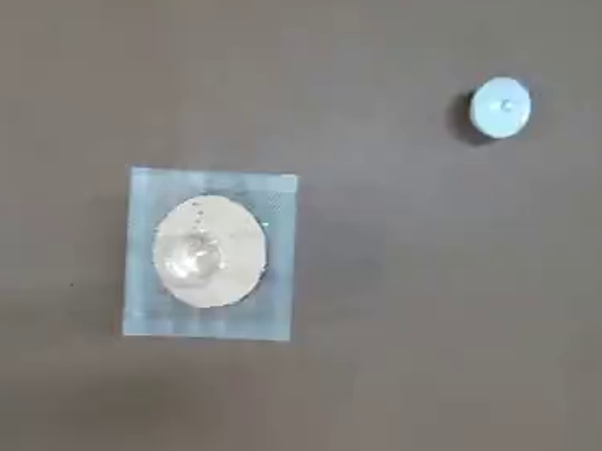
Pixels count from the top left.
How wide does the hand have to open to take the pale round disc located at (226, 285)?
83 mm

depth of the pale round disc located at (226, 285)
466 mm

